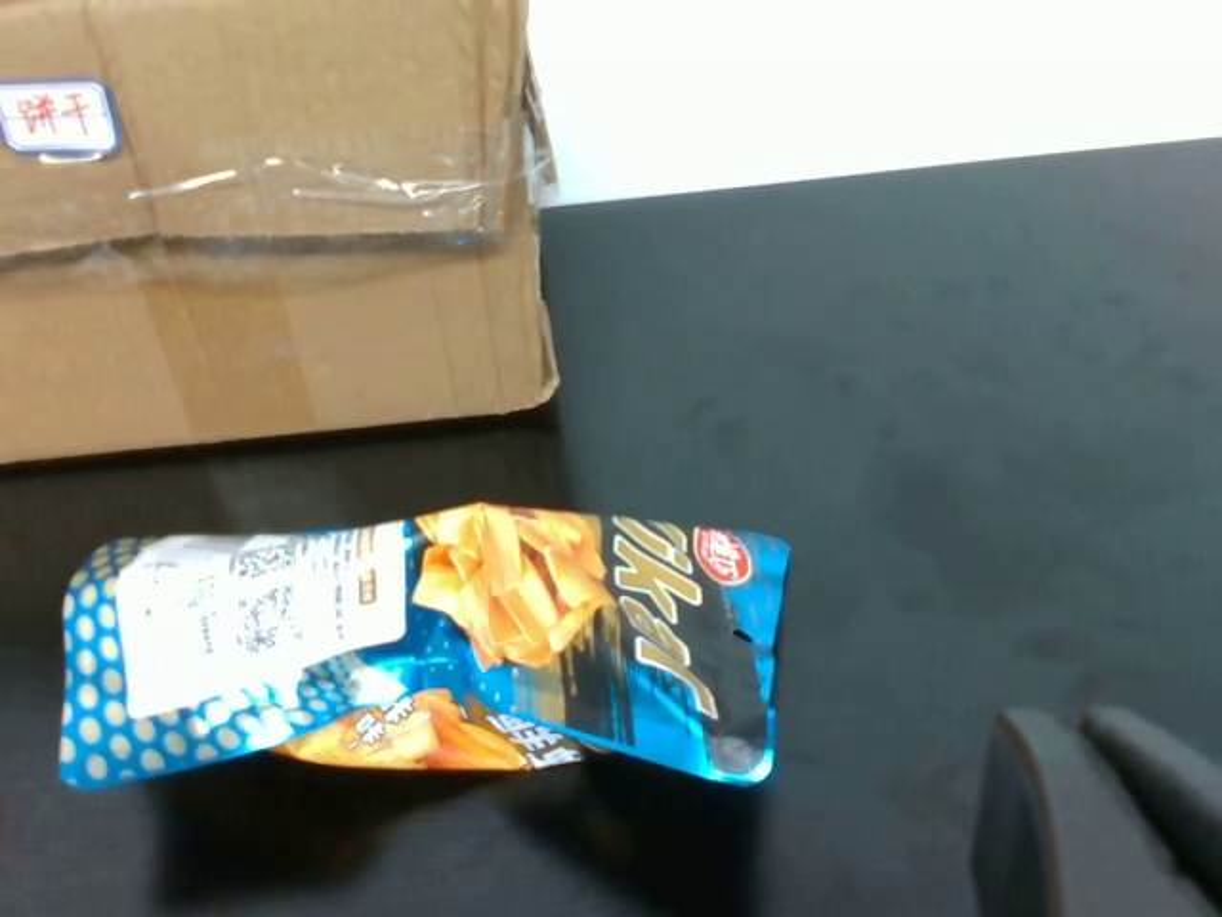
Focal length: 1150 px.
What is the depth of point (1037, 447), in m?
0.464
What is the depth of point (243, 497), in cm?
46.1
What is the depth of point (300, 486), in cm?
46.4
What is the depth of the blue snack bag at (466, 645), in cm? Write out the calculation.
Physical size ≈ 21.7 cm
Edge pixels: (65, 647), (775, 645)
Apparent size = √((775 - 65)² + (647 - 645)²) = 710 px
Depth = focal length × physical size / apparent size = 1150 × 21.7 / 710 = 35.1 cm
